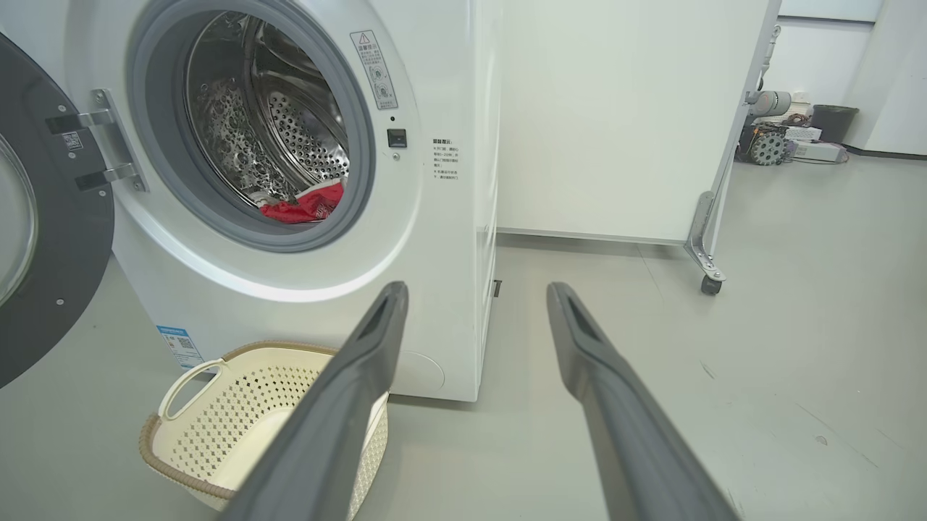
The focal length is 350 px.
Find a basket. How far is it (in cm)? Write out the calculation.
Pixel: (204, 443)
Edge pixels: (174, 481), (272, 342)
Apparent size = sqrt((272 - 174)^2 + (481 - 342)^2) = 170 px
Real size: about 23.3 cm
Depth = focal length * real size / apparent size = 350 * 23.3 / 170 = 48.0 cm
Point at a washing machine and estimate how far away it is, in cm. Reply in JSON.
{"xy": [198, 107], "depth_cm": 52.4}
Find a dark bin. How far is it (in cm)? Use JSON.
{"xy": [831, 118], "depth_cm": 249.2}
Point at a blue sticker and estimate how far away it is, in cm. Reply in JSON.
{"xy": [175, 335], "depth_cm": 61.8}
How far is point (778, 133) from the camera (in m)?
2.129
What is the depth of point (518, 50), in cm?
83.9
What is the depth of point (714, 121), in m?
0.860
